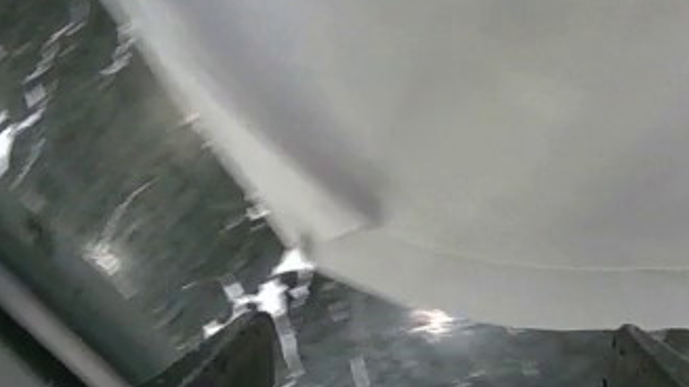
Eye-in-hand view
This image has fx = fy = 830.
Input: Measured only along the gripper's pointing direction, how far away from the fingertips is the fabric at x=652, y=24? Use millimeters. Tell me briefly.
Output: The gripper's remaining advance to be level with the fabric at x=652, y=24 is 61 millimeters.
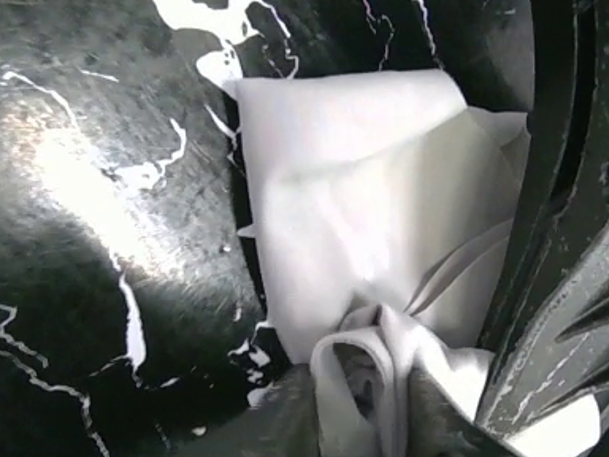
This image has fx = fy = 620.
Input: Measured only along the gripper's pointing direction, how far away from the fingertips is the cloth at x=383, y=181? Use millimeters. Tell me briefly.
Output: The gripper's remaining advance to be level with the cloth at x=383, y=181 is 37 millimeters.
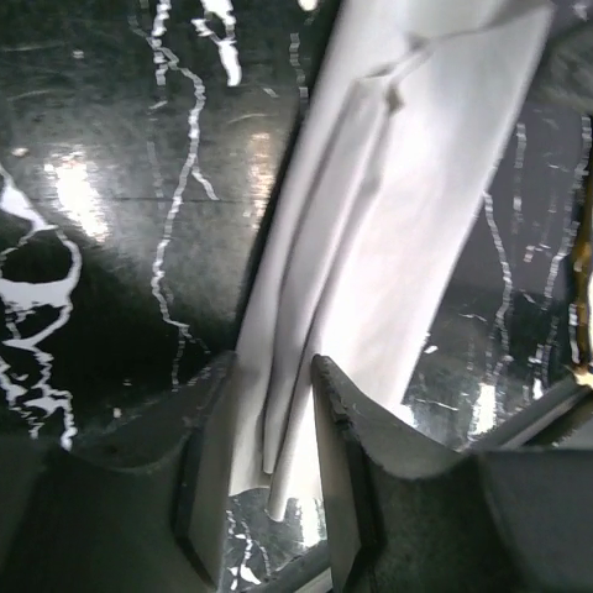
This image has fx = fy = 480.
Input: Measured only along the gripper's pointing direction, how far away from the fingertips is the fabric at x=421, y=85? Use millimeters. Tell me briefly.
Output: The gripper's remaining advance to be level with the fabric at x=421, y=85 is 78 millimeters.
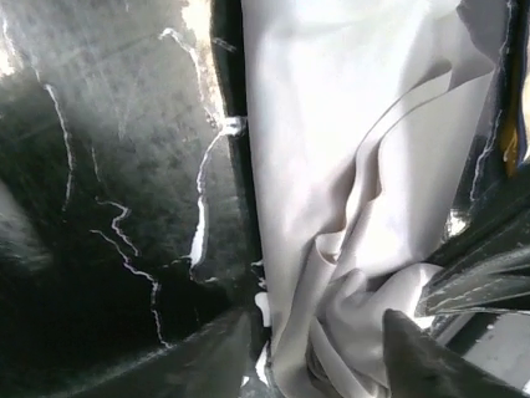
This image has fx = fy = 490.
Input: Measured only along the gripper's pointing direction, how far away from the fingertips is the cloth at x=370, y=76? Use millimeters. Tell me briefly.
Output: The gripper's remaining advance to be level with the cloth at x=370, y=76 is 62 millimeters.
